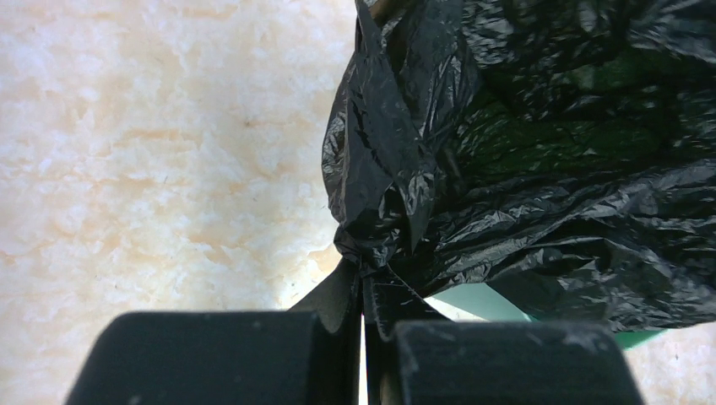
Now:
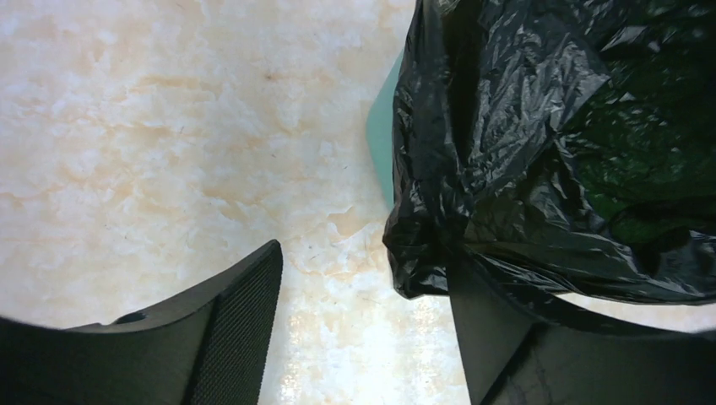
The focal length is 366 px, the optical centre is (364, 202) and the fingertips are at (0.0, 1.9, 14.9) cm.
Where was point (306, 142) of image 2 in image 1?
[285, 184]
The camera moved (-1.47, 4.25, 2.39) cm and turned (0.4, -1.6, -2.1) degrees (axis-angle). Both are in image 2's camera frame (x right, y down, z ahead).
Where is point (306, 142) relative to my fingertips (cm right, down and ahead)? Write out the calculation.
In image 1: (285, 184)
Lens distortion: small
Without the rotation = (285, 184) rotated by (-0.4, 1.6, 2.1) degrees = (296, 184)
Shift in y = 184 - 142 = 42 px
Pixels from centre = 184 - 202 = -18 px
Depth = (focal length · move down - pixels from centre · move ahead) / shift = (366 · 4.25 - (-18) · 2.39) / 42 = (1555.5 - (-43.02)) / 42 = 1598.52 / 42 = 38.1 cm
Right of the camera = (x - centre x) · depth / focal length = (306 - 364) · 38.1 / 366 = -6.0 cm
Down from the camera = (y - centre y) · depth / focal length = (142 - 202) · 38.1 / 366 = -6.2 cm
From the fingertips = (right, down, depth) - fingertips = (-6.0, -6.2, 38.1) - (0.0, 1.9, 14.9) = (-6.0, -8.1, 23.2) cm
Between the fingers? no
